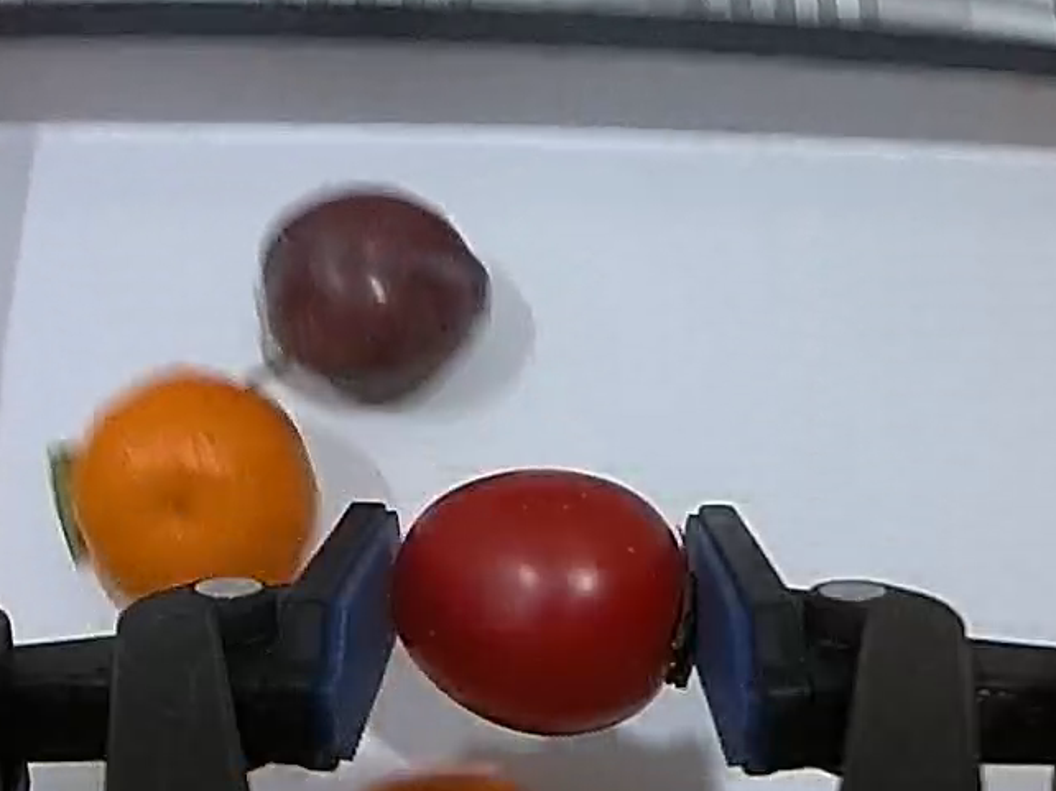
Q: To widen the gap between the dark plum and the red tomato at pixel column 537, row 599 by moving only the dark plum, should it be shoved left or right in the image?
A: left
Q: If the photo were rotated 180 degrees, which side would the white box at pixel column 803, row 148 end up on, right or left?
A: left
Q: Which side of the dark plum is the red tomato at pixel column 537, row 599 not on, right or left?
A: left
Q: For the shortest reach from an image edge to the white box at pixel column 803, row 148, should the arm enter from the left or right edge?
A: right
